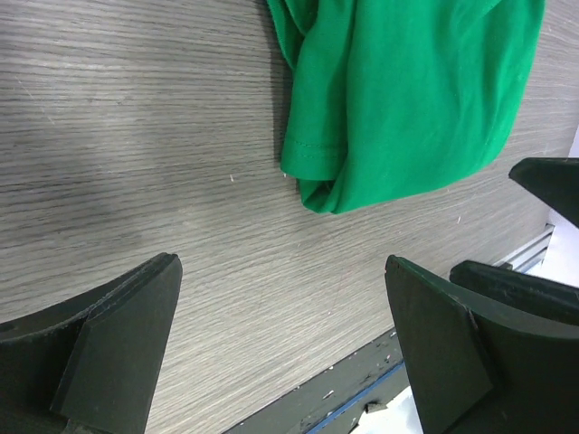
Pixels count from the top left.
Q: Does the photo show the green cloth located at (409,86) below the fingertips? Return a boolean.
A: false
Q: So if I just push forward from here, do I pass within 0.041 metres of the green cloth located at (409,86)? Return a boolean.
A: false
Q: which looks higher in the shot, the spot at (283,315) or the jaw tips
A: the jaw tips
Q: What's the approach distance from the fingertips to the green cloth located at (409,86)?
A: 7.7 centimetres
